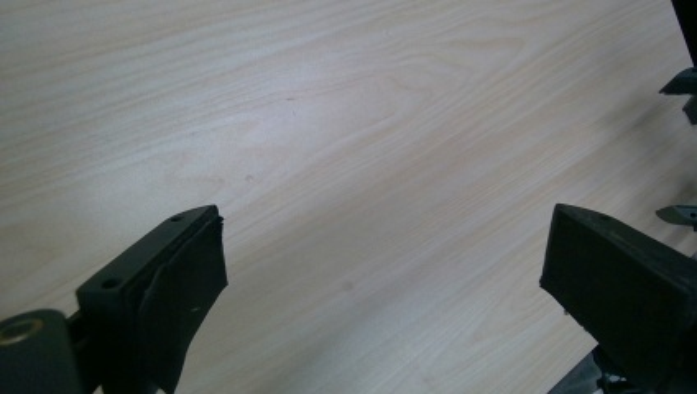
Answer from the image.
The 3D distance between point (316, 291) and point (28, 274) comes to 13.5 cm.
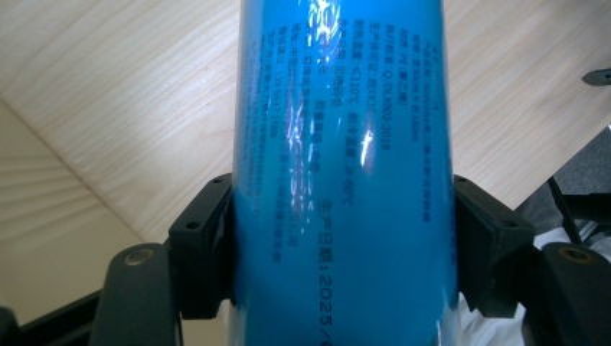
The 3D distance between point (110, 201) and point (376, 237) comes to 24.6 cm.
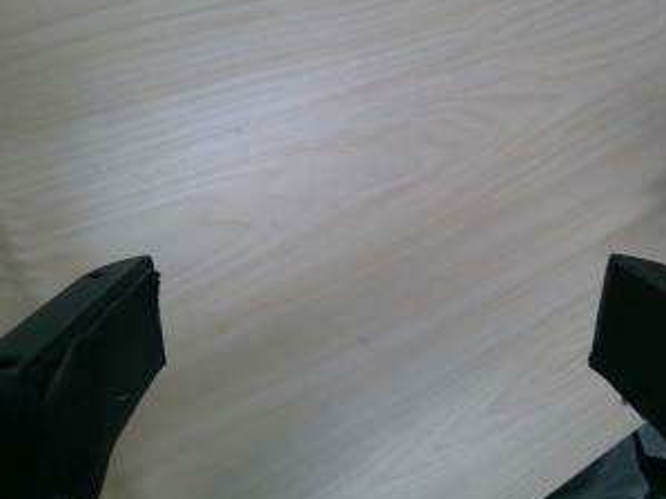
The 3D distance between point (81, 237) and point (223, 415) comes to 11.7 cm.
